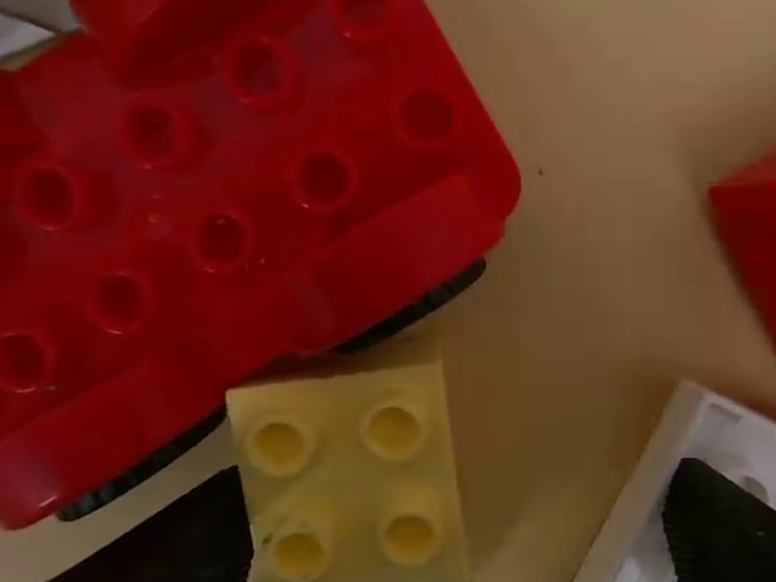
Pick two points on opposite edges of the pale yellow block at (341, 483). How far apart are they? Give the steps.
Actual size ≈ 3.0 cm
Edges: (247, 500), (454, 464)
Size in the image = √((454 − 247)² + (500 − 464)²) = 210 px
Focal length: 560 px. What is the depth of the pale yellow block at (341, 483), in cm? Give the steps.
Depth = focal length × actual size ÷ size in the image = 560 × 3.0 ÷ 210 = 8.0 cm
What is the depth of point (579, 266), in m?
0.101
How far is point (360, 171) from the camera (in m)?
0.075
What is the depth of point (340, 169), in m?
0.076
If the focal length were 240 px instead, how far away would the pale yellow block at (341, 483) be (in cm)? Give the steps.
Depth = focal length × actual size ÷ size in the image = 240 × 3.0 ÷ 210 = 3.4 cm
